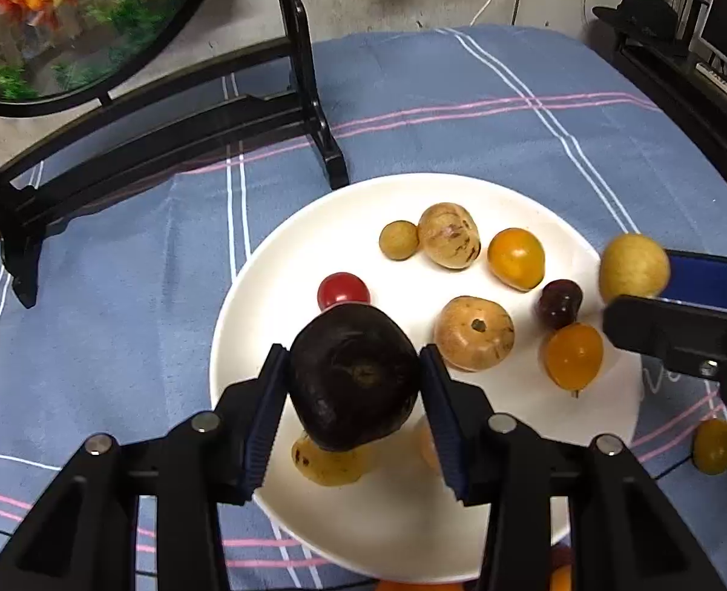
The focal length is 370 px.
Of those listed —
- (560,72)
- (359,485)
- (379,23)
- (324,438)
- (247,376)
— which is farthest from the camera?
(379,23)

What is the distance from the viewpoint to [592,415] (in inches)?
7.30

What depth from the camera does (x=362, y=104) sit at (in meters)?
0.341

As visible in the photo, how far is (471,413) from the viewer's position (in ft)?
0.285

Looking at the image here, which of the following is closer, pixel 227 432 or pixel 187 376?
pixel 227 432

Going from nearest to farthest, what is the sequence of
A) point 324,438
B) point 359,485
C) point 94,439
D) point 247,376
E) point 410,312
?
point 94,439 → point 324,438 → point 359,485 → point 247,376 → point 410,312

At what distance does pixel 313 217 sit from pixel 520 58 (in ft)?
1.148

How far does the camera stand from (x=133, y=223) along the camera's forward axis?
292 millimetres

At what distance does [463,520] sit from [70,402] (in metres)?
0.281

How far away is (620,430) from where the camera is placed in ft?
0.544

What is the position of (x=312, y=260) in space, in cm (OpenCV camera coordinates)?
(-3.4, -2.3, 24.5)

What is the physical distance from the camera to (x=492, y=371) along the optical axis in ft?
0.699

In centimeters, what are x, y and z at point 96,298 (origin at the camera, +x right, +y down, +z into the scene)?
(-22.4, 0.9, 25.5)

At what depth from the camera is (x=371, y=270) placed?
0.819 ft

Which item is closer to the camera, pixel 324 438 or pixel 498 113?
pixel 324 438

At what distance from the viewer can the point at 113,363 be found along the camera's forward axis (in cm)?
22.7

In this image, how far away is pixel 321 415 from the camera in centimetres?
10.5

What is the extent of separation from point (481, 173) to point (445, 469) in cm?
25.9

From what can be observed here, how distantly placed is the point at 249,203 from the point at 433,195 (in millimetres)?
153

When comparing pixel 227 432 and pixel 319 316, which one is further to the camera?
pixel 319 316

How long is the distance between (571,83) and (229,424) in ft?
1.539

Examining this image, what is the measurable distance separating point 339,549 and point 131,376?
181 millimetres

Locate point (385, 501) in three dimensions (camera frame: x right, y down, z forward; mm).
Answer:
(12, 112, 180)
